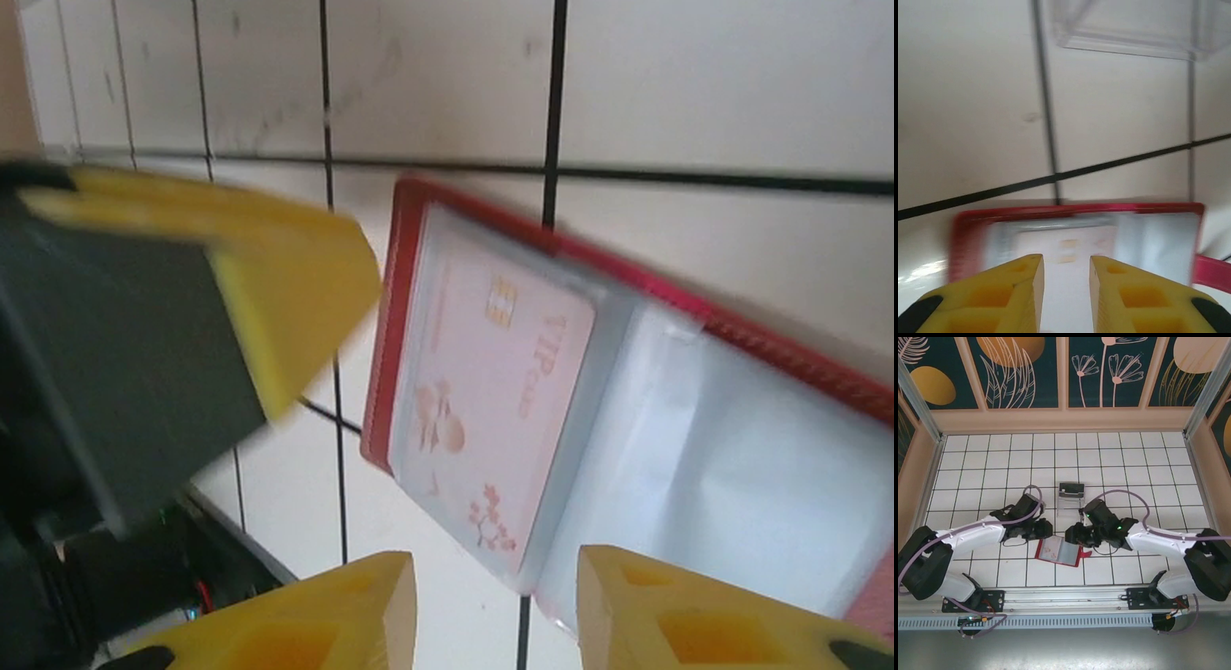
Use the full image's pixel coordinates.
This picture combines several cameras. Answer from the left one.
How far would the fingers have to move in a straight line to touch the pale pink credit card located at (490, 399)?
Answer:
approx. 8.2 cm
